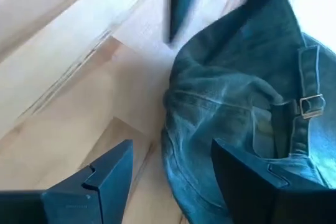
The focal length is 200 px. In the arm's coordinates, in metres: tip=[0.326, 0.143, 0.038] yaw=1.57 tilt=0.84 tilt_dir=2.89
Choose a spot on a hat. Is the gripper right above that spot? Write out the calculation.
Hat: at (234, 106)
Going straight down, the gripper lands at: (162, 159)
Error right in the image ≈ 0.059 m
Error up in the image ≈ 0.046 m
Image right, in the arm's axes = (cos(yaw), sin(yaw)) = (cos(1.57), sin(1.57)) = (0.001, 1.000)
Image up, in the arm's axes = (-sin(yaw), cos(yaw)) = (-1.000, 0.001)
Move = error right * image right + error up * image up = 0.059 * (0.001, 1.000) + 0.046 * (-1.000, 0.001) = (-0.046, 0.059) m
Goal = tip + move = (0.326, 0.143) + (-0.046, 0.059) = (0.280, 0.202) m
Length of the move = sqrt((-0.046)^2 + 0.059^2) = 0.075 m
Lined up (within 0.02 m)? 0.075 >= 0.02, so no
